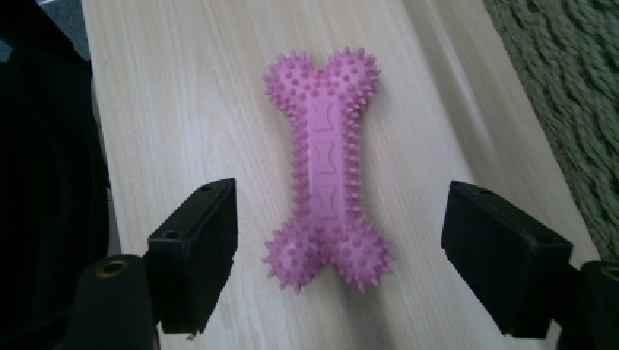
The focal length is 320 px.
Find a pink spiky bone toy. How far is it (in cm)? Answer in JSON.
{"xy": [329, 234], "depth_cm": 13.9}
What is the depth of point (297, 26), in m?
0.194
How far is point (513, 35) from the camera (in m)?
0.168
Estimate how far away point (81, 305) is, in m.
0.054
